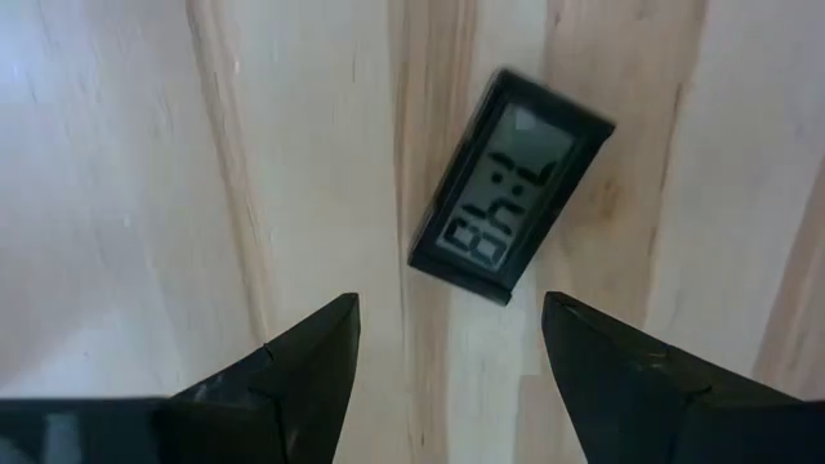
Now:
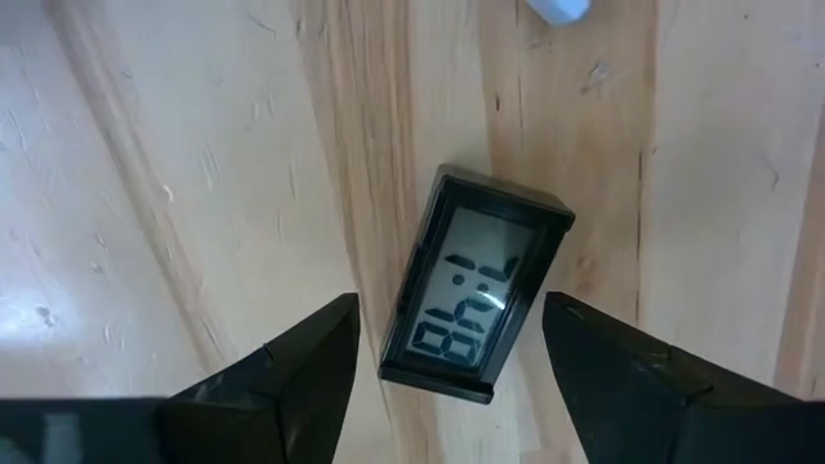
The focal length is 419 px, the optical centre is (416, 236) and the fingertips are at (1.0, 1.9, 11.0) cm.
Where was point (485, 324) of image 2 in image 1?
[513, 227]
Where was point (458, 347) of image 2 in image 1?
[485, 247]
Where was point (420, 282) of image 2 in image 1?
[461, 177]
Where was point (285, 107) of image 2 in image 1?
out of view
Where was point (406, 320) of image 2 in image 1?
[441, 212]
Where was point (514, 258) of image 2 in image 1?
[552, 163]
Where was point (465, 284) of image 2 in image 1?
[503, 183]
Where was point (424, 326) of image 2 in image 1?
[457, 221]
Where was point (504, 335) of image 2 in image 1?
[527, 244]
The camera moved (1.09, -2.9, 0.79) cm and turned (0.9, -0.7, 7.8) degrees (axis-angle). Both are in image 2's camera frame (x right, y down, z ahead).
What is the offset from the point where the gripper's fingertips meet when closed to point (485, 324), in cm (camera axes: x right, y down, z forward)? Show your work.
In image 1: (513, 227)
Lens distortion: small
With the camera's turn undone = (513, 227) rotated by (-0.9, 0.7, -7.8) degrees = (517, 220)
Parallax in y = 220 - 324 = -104 px
Pixels from centre = 220 - 236 = -16 px
Depth = (focal length * move down - pixels from centre * move ahead) / parallax = (419 * (-2.9) - (-16) * 0.79) / (-104) = (-1215.1 - (-12.64)) / (-104) = -1202.46 / (-104) = 11.6 cm
Right of the camera = (x - centre x) * depth / focal length = (485 - 416) * 11.6 / 419 = 1.9 cm
Down from the camera = (y - centre y) * depth / focal length = (324 - 236) * 11.6 / 419 = 2.4 cm
From the fingertips = (right, down, depth) - fingertips = (1.9, 2.4, 11.6) - (1.0, 1.9, 11.0) = (0.9, 0.5, 0.6) cm
If I closed now, would that point be between the fingertips? yes
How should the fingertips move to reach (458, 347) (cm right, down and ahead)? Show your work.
In image 1: (485, 247)
Lens distortion: small
With the camera's turn undone = (485, 247) rotated by (-0.9, 0.7, -7.8) degrees = (492, 244)
Parallax in y = 244 - 347 = -103 px
Pixels from centre = 244 - 236 = 8 px
Depth = (focal length * move down - pixels from centre * move ahead) / parallax = (419 * (-2.9) - 8 * 0.79) / (-103) = (-1215.1 - 6.32) / (-103) = -1221.42 / (-103) = 11.9 cm
Right of the camera = (x - centre x) * depth / focal length = (458 - 416) * 11.9 / 419 = 1.2 cm
Down from the camera = (y - centre y) * depth / focal length = (347 - 236) * 11.9 / 419 = 3.2 cm
From the fingertips = (right, down, depth) - fingertips = (1.2, 3.2, 11.9) - (1.0, 1.9, 11.0) = (0.2, 1.3, 0.9) cm
If I closed now, would that point be between the fingertips? maybe
